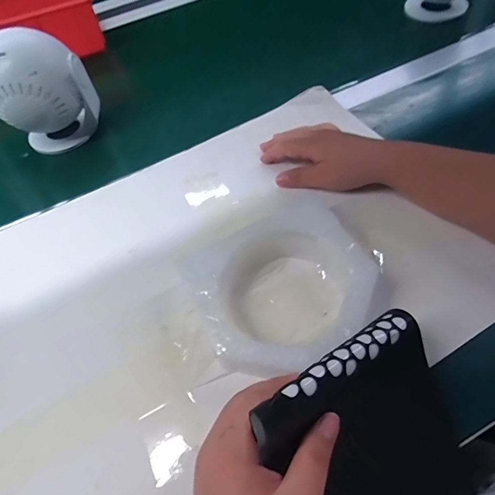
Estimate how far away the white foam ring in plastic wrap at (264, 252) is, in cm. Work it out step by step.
Endpoints: (210, 334), (374, 255)
True span ≈ 15.6 cm
Apparent span = √((374 - 210)² + (334 - 255)²) = 182 px
Focal length ≈ 380 px
Depth = focal length × true span / apparent span = 380 × 15.6 / 182 = 32.6 cm
